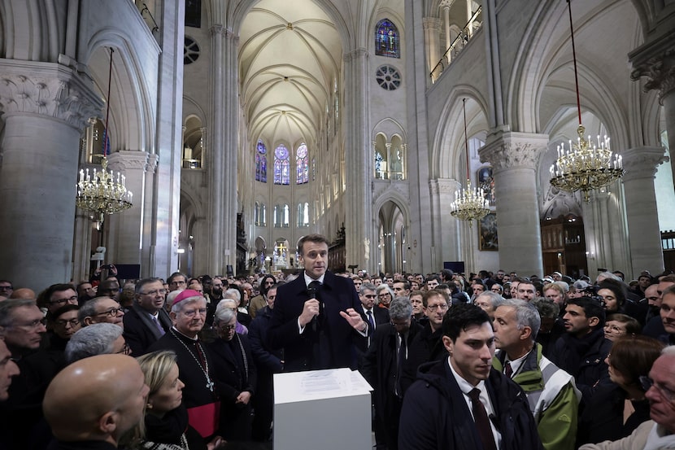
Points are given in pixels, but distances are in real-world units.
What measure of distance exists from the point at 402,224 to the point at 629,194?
20177mm

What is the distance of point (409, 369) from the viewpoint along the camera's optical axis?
10.1 ft

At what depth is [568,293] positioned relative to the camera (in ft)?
16.5

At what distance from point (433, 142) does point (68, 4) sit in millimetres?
12299

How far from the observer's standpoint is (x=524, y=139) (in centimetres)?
1024

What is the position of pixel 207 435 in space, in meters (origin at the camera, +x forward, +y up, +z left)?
(2.46, -1.31, 0.81)

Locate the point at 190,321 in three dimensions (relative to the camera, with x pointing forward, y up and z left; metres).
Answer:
(2.60, -0.63, 0.96)

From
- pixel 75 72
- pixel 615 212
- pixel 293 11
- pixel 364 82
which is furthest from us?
pixel 293 11

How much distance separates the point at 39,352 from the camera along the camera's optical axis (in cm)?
237

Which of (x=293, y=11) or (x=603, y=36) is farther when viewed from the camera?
(x=293, y=11)

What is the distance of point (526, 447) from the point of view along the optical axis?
1586mm

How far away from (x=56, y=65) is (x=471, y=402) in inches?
296

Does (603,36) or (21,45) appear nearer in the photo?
(21,45)

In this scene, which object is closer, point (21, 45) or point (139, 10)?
point (21, 45)

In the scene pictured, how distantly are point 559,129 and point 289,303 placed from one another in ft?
75.7

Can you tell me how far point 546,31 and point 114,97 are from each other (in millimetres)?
11435

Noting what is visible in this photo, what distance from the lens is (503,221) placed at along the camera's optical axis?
10609mm

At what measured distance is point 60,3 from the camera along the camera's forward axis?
21.8 feet

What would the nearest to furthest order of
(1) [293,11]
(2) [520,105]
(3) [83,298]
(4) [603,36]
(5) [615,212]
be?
(3) [83,298], (2) [520,105], (4) [603,36], (5) [615,212], (1) [293,11]

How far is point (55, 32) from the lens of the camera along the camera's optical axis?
21.1ft

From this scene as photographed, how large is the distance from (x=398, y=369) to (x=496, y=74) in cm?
1009

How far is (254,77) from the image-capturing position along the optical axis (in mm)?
34344

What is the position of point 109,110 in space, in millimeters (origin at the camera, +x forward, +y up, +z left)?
(11227, 3249, 6464)
